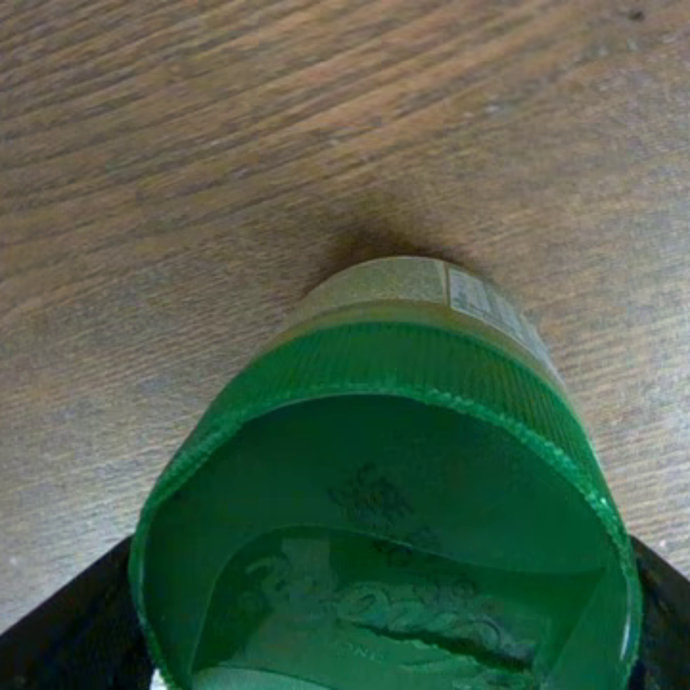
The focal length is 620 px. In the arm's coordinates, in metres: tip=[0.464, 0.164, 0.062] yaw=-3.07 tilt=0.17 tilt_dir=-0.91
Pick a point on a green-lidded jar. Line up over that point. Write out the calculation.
Green-lidded jar: at (384, 549)
Where the gripper would land: (374, 571)
Error right in the picture ≈ 0.002 m
Error up in the picture ≈ 0.009 m
Picture right, in the arm's axes = (cos(yaw), sin(yaw)) = (cos(-3.07), sin(-3.07)) = (-0.997, -0.072)
Picture up, in the arm's axes = (-sin(yaw), cos(yaw)) = (0.072, -0.997)
Move = error right * picture right + error up * picture up = 0.002 * (-0.997, -0.072) + 0.009 * (0.072, -0.997) = (-0.001, -0.009) m
Target = tip + move = (0.464, 0.164) + (-0.001, -0.009) = (0.463, 0.155) m
Length of the move = sqrt((-0.001)^2 + (-0.009)^2) = 0.009 m
Lined up before the move (within 0.02 m)? 0.009 < 0.02, so yes
